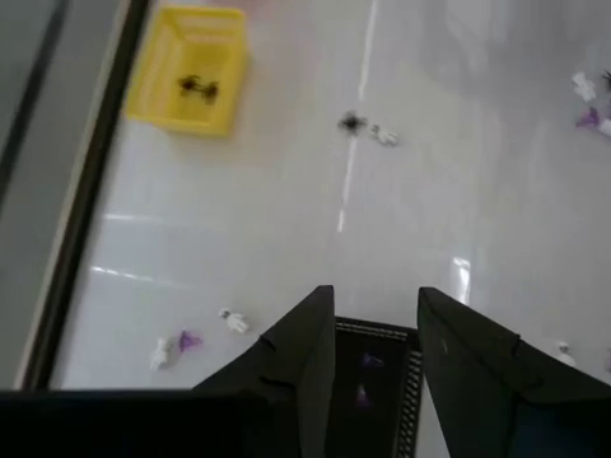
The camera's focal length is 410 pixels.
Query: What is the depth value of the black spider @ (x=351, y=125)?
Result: 19.3 inches or so.
